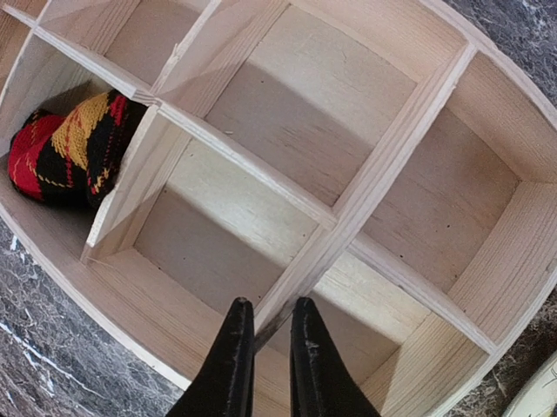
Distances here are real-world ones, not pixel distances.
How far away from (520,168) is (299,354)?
0.13m

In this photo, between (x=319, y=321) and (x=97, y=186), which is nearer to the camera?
(x=319, y=321)

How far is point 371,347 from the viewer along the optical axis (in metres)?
0.13

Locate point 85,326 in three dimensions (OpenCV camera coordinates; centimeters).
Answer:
(-12.2, 7.7, 16.1)

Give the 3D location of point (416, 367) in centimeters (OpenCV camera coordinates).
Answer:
(6.6, 7.1, 11.1)

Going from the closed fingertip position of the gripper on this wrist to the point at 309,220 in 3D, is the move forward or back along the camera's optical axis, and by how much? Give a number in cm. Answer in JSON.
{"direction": "forward", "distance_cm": 4.9}

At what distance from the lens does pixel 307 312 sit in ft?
0.23

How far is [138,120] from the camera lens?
0.315ft

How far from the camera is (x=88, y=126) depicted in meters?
0.09

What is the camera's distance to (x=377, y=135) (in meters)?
0.12

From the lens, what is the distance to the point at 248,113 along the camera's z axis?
0.408 feet

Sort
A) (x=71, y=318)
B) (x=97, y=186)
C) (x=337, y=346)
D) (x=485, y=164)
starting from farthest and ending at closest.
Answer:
(x=71, y=318) > (x=337, y=346) > (x=485, y=164) > (x=97, y=186)

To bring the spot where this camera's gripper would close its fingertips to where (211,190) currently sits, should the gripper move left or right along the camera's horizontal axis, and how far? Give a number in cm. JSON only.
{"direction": "left", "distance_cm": 2.8}

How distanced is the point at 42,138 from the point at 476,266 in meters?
0.20

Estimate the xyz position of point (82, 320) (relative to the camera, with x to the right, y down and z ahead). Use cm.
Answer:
(-12.4, 7.3, 16.1)

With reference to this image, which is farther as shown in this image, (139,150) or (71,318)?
(71,318)

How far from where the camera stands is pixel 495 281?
94 millimetres

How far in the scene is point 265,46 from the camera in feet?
0.39

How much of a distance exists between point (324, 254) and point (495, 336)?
0.07m

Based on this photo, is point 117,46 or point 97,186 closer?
point 97,186

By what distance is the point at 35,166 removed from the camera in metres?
0.10

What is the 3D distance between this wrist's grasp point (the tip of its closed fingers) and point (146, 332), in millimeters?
56

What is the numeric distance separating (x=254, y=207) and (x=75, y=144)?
8.1 centimetres

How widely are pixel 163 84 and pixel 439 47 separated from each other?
0.10 meters

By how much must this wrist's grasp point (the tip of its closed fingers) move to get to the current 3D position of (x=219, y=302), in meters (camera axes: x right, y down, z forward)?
(-0.026, 0.016, 0.061)

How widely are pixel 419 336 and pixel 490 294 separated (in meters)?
0.04

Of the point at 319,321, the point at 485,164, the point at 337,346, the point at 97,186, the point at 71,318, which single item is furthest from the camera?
the point at 71,318
